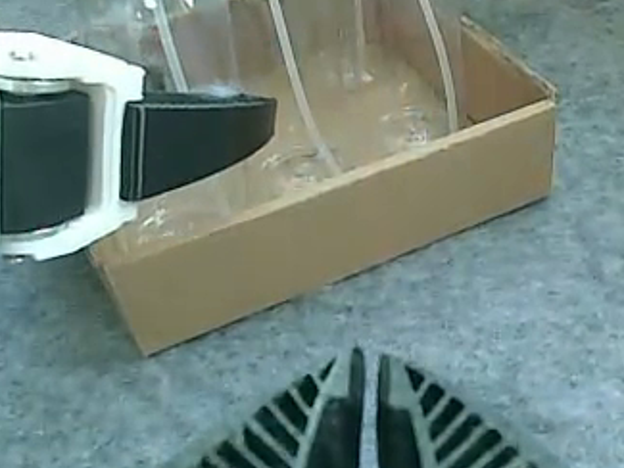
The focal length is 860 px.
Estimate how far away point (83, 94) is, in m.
0.193
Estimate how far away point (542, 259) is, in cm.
28.9
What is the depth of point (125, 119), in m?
0.199
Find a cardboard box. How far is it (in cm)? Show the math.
Position in the image: (296, 244)
Edge pixels: (133, 333), (548, 84)
Apparent size = √((548 - 133)² + (333 - 84)²) = 484 px
Actual size ≈ 15.6 cm
Distance from the camera = focal length × actual size / apparent size = 860 × 15.6 / 484 = 27.7 cm
